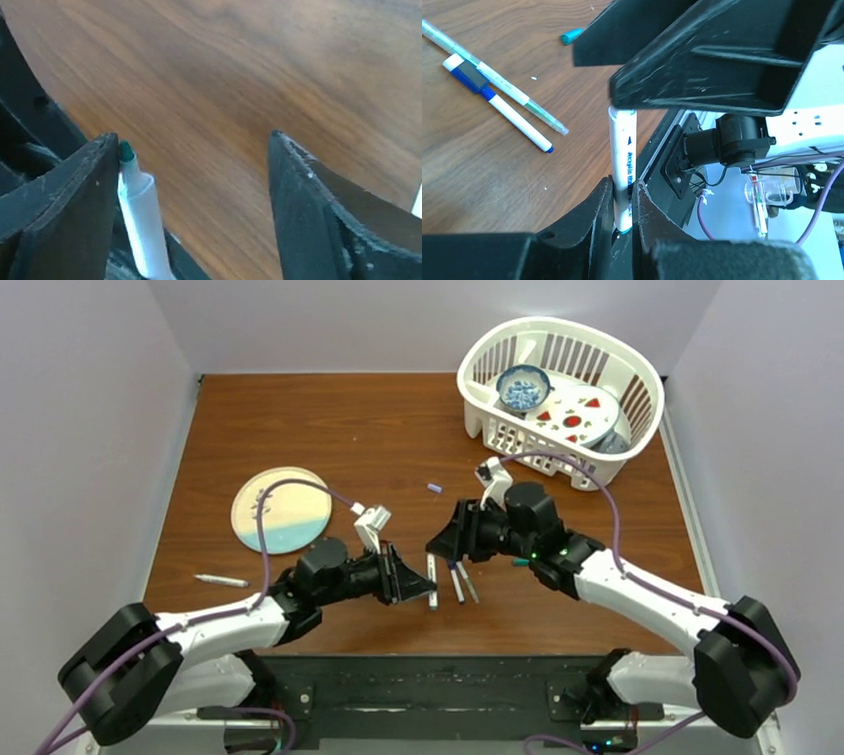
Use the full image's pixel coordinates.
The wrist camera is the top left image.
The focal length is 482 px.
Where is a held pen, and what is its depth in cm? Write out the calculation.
Position in the image: (143, 238)
Edge pixels: (128, 235), (163, 229)
Apparent size = sqrt((163 - 128)^2 + (235 - 229)^2) = 36 px
Actual size ≈ 1.3 cm
Distance from the camera = focal length * actual size / apparent size = 482 * 1.3 / 36 = 17.4 cm
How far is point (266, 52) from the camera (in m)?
0.302
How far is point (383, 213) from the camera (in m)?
0.082
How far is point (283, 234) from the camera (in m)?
0.118
